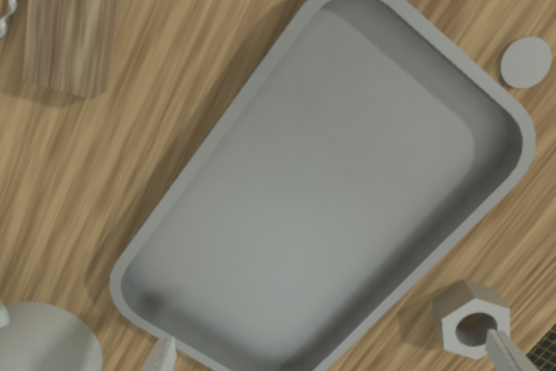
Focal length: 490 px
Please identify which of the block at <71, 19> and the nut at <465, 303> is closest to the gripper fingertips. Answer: When the block at <71, 19> and the nut at <465, 303> are compared by distance to the fingertips, the closer is the nut.
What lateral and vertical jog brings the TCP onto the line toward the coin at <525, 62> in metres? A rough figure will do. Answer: The planar move that aligns the end effector with the coin at <525, 62> is 0.10 m to the right and 0.08 m up.
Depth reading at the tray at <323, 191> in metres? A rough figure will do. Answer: Relative to the camera, the tray at <323, 191> sits at a depth of 0.27 m.
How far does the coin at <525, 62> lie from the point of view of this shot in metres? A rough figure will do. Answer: From where the picture was taken, the coin at <525, 62> is about 0.24 m away.
